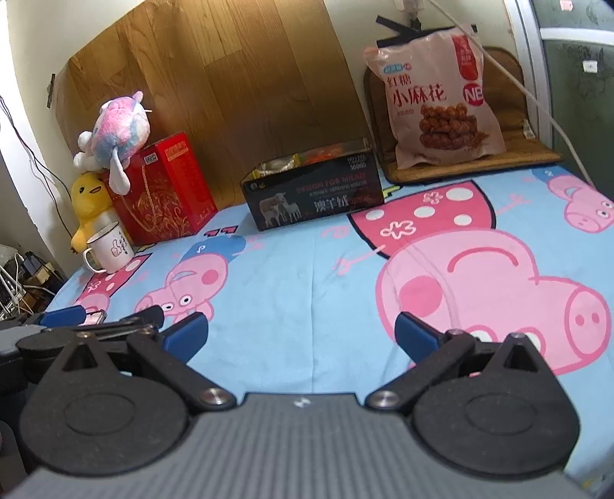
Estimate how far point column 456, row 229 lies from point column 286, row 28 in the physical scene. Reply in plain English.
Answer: The estimated distance from point column 456, row 229 to point column 286, row 28 is 0.447 m.
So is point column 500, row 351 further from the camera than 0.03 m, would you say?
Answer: yes
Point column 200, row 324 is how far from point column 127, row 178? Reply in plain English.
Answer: The direct distance between point column 127, row 178 and point column 200, row 324 works out to 0.478 m.
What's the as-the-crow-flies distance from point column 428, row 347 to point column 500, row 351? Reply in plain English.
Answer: A string stretched from point column 428, row 347 to point column 500, row 351 would measure 0.032 m.
